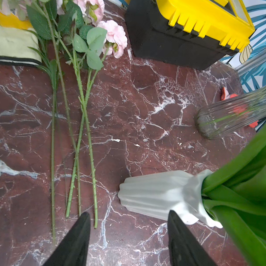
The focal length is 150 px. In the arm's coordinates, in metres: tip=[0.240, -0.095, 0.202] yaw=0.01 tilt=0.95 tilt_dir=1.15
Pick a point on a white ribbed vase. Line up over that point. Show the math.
White ribbed vase: at (160, 193)
Where the gripper would land: (70, 202)
Error right in the picture ≈ 0.081 m
Error up in the picture ≈ 0.013 m
Picture right, in the arm's axes = (cos(yaw), sin(yaw)) = (cos(0.01), sin(0.01)) = (1.000, 0.010)
Picture up, in the arm's axes = (-sin(yaw), cos(yaw)) = (-0.010, 1.000)
Move = error right × picture right + error up × picture up = 0.081 × (1.000, 0.010) + 0.013 × (-0.010, 1.000) = (0.081, 0.014) m
New position = tip + move = (0.240, -0.095) + (0.081, 0.014) = (0.321, -0.081) m
Distance to move = √(0.081² + 0.014²) = 0.082 m
Lined up before moving (within 0.02 m)? 0.082 ≥ 0.02, so no
